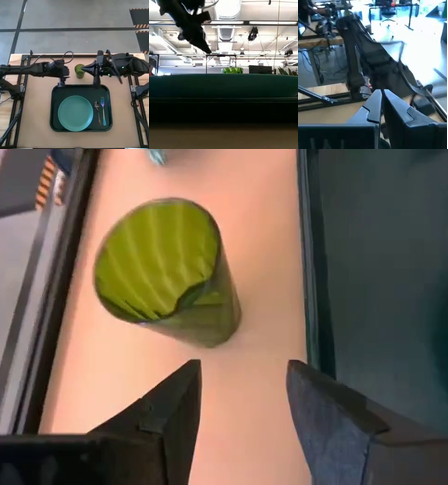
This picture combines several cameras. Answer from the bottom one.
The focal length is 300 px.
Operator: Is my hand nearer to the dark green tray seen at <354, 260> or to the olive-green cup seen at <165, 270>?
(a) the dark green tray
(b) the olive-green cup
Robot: b
